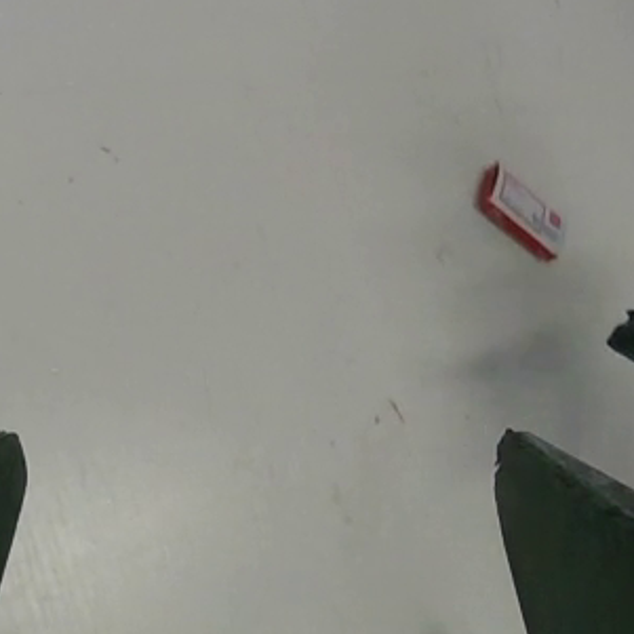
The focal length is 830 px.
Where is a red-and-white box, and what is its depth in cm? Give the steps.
Location: (506, 199)
Edge pixels: (481, 179), (561, 248)
Span in the image = √((561 − 481)² + (248 − 179)²) = 106 px
Physical span ≈ 7.5 cm
Distance from the camera = focal length × physical span ÷ span in the image = 830 × 7.5 ÷ 106 = 58.7 cm
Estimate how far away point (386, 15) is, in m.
0.563
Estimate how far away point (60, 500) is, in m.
0.365
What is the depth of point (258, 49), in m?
0.494
